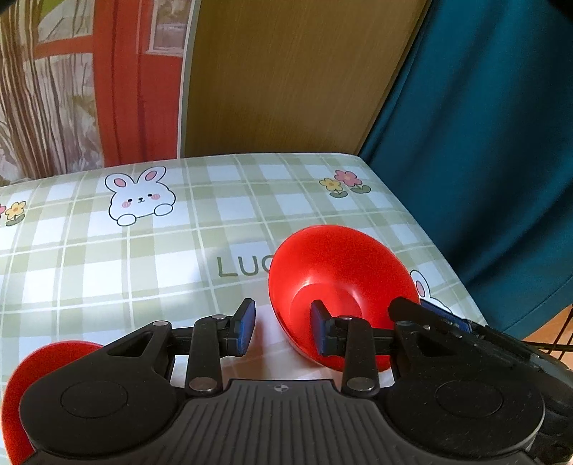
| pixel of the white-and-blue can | No white-and-blue can visible. |
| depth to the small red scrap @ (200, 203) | Not in this picture. |
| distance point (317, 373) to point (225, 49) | 32 centimeters. |
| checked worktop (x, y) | (143, 258) |
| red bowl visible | Yes. |
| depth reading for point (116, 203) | 22 centimeters. |
